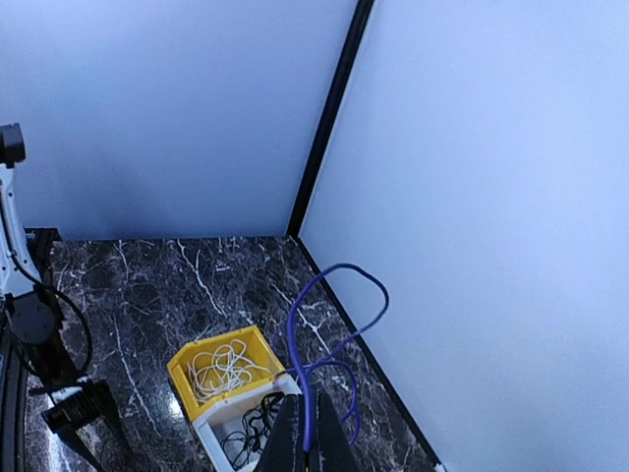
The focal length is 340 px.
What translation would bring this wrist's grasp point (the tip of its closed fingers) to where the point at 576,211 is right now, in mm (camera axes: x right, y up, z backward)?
(373, 86, -265)

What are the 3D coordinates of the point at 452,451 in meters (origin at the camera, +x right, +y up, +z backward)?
(0.289, -0.421, -0.524)

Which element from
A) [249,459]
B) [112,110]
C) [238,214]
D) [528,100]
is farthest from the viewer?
[238,214]

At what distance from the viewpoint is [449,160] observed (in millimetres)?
561

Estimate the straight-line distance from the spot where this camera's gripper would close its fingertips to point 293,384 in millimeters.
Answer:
478

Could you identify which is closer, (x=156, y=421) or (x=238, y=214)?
(x=156, y=421)

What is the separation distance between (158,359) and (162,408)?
0.105 meters

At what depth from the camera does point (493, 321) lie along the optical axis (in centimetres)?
48.2

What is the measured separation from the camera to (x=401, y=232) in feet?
2.231

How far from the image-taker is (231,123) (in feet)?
2.636

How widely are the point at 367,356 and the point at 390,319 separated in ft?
0.371

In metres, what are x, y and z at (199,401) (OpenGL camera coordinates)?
(-0.183, -0.284, -0.514)

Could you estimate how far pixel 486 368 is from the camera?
48.5 centimetres

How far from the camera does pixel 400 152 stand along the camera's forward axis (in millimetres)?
674

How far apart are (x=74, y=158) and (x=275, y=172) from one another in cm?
55.2

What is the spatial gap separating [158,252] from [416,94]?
2.337 feet

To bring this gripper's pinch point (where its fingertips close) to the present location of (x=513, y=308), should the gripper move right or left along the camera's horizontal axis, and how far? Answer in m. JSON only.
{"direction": "right", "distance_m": 0.325}

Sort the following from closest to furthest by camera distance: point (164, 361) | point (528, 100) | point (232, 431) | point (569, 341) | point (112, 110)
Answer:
point (569, 341)
point (528, 100)
point (232, 431)
point (164, 361)
point (112, 110)

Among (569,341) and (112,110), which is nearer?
(569,341)

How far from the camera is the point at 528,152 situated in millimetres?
422

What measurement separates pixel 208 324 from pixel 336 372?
28.8 centimetres

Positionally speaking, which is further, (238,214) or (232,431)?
(238,214)

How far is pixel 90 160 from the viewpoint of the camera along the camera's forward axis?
0.696m

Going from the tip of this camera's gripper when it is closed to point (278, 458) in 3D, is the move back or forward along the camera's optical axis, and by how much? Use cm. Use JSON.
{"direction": "back", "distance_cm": 3.2}

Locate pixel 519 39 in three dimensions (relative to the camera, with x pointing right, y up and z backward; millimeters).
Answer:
(344, 316, -400)

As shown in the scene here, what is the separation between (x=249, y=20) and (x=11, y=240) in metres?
0.655

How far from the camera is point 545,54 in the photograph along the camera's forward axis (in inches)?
14.38
